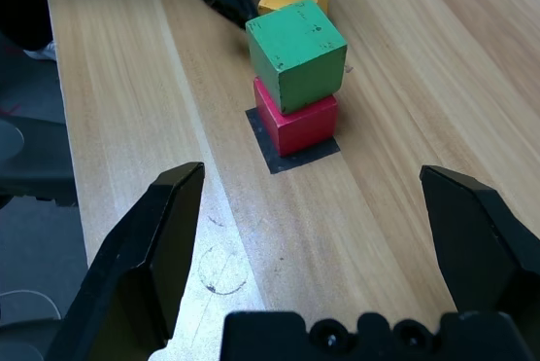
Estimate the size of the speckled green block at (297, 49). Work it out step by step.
Physical size ≈ 5.5 cm
Opposite edges: (279, 10), (320, 98)
Size in the image = √((320 − 279)² + (98 − 10)²) = 97 px
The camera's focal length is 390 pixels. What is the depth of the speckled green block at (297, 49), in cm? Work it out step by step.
Depth = focal length × physical size ÷ size in the image = 390 × 5.5 ÷ 97 = 22.1 cm
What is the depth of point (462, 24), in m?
0.305
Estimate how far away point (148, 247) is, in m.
0.083
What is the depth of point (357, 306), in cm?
21.1
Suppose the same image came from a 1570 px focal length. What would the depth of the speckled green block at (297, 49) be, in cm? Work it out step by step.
Depth = focal length × physical size ÷ size in the image = 1570 × 5.5 ÷ 97 = 89.0 cm
